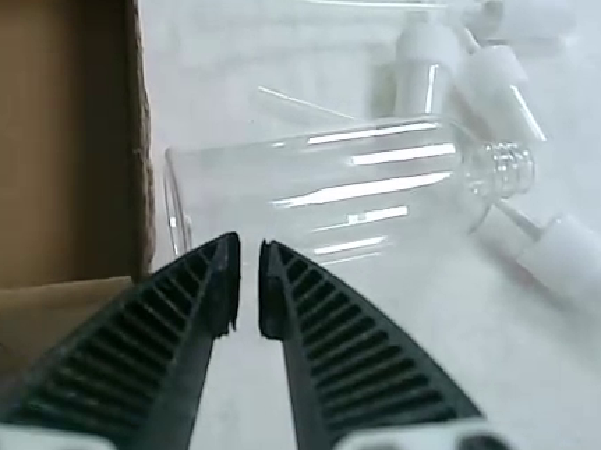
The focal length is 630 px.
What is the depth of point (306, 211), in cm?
20.9
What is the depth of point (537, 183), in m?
0.23
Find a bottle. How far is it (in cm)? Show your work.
Pixel: (363, 191)
Endpoints: (169, 217), (533, 171)
Apparent span = sqrt((533 - 169)**2 + (217 - 171)**2) = 367 px
Physical span ~ 13.0 cm
Depth = focal length * physical span / apparent span = 630 * 13.0 / 367 = 22.3 cm
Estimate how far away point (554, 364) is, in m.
0.20
